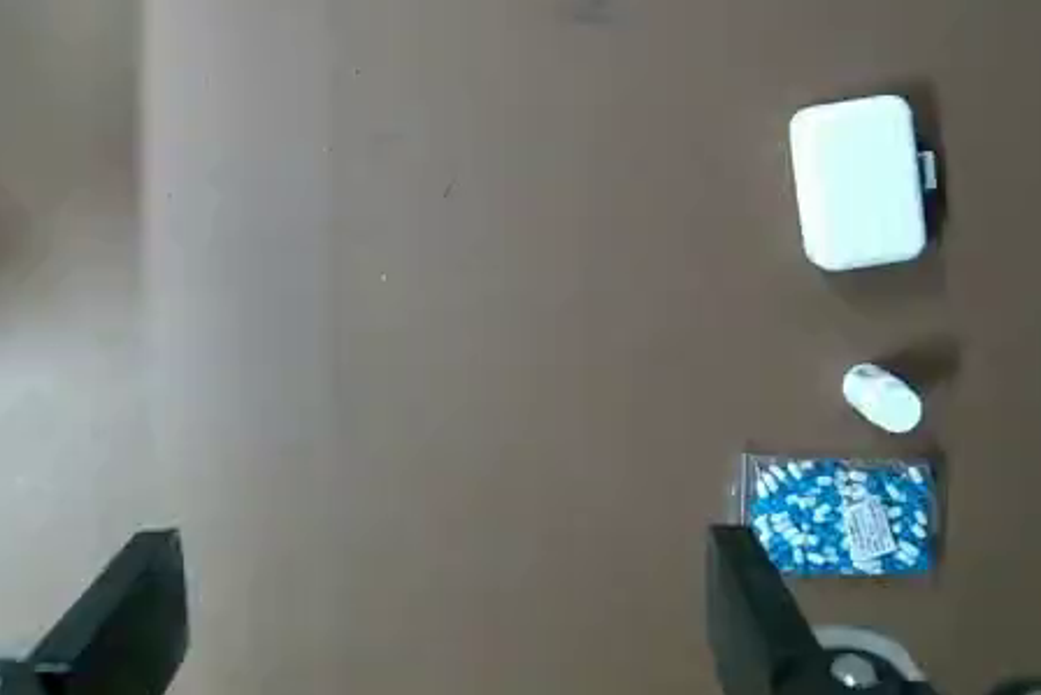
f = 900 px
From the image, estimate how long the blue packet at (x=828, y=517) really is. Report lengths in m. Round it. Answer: 0.14 meters
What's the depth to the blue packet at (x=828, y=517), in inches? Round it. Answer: 25 inches
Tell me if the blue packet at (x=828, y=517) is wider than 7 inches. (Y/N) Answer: N
